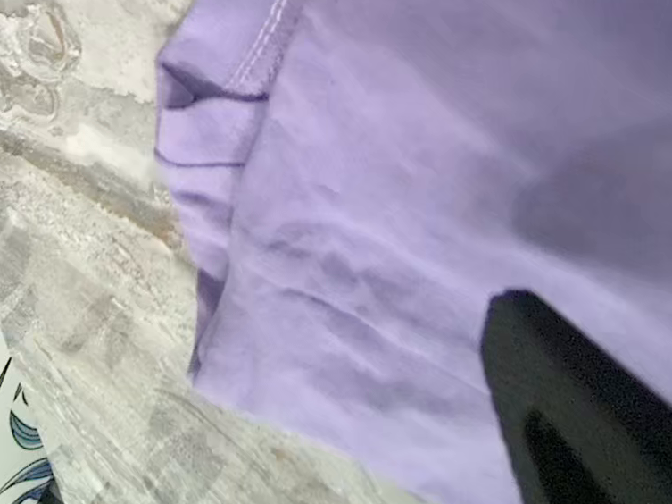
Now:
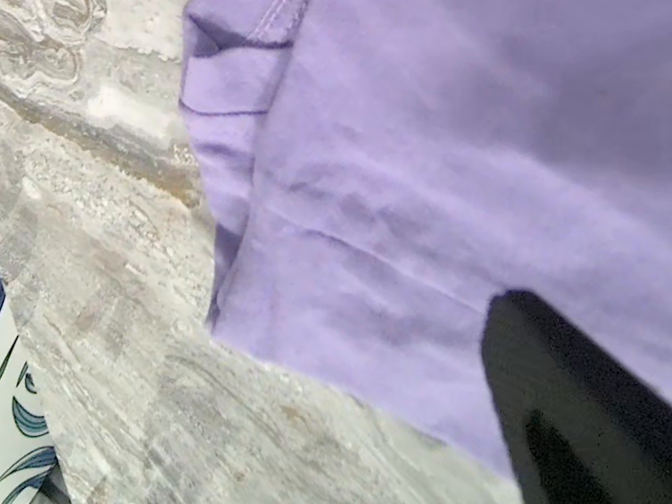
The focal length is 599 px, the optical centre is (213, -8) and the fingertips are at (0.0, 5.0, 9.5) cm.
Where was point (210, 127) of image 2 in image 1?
[186, 177]
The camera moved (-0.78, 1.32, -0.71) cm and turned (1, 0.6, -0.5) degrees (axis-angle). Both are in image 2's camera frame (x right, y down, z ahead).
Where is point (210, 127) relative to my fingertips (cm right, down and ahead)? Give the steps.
Match in image 1: (186, 177)
Lens distortion: small
With the camera's turn undone = (186, 177) rotated by (-1, -0.6, 0.5) degrees = (178, 188)
Parallax in y = 188 - 127 = 61 px
Pixels from centre = 188 - (-8) = 196 px
Depth = (focal length * move down - pixels from centre * move ahead) / parallax = (599 * 1.32 - 196 * (-0.71)) / 61 = (790.68 - (-139.16)) / 61 = 929.84 / 61 = 15.2 cm
Right of the camera ~ -0.1 cm
Down from the camera ~ 3.2 cm
Offset = (right, down, depth) - fingertips = (-0.1, 3.2, 15.2) - (0.0, 5.0, 9.5) = (-0.1, -1.8, 5.7) cm
Would closing now pinch that exact spot? no
